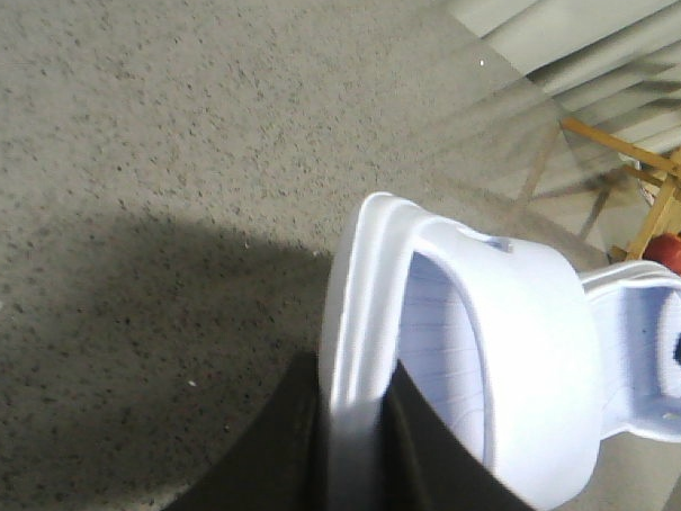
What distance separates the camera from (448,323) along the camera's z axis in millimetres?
196

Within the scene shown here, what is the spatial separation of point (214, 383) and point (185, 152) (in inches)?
4.25

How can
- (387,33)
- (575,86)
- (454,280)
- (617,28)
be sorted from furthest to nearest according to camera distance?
(575,86)
(617,28)
(387,33)
(454,280)

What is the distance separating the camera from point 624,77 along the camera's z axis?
0.932 m

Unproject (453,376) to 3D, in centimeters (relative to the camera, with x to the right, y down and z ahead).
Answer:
(3.8, 4.1, 19.1)

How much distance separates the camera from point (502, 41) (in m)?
0.740

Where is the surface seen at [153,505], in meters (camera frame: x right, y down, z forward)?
(-0.067, 0.089, 0.204)

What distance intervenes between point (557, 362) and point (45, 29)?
8.92 inches

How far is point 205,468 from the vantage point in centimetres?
22.5

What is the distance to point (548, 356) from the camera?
0.139m

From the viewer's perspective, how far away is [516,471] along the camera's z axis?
128mm

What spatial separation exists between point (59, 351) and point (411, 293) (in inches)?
4.81

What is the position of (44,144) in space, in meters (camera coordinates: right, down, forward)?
(-0.111, -0.042, 0.211)

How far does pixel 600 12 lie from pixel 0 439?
80.1 centimetres

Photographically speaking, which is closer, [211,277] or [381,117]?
[211,277]

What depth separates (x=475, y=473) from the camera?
74 millimetres

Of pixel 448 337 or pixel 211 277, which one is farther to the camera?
pixel 211 277

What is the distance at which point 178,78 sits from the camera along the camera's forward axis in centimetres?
27.5

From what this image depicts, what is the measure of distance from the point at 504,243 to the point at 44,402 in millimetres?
155

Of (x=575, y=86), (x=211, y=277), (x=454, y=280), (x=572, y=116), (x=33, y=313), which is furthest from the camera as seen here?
(x=572, y=116)

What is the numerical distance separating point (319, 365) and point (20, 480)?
0.126m

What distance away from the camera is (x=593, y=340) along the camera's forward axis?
155 millimetres

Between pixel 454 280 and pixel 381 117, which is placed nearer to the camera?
pixel 454 280
